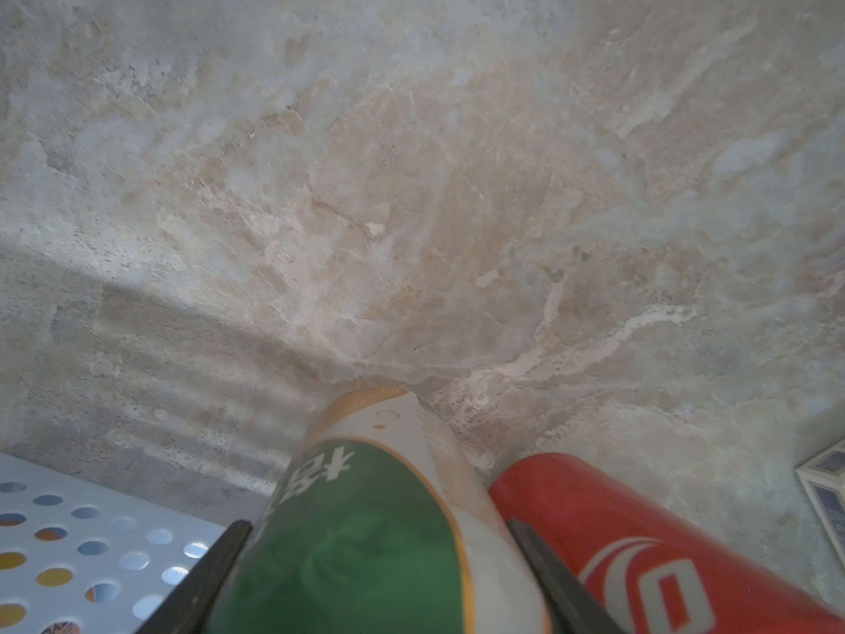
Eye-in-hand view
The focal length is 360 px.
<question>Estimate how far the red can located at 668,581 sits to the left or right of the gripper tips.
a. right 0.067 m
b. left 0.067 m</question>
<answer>a</answer>
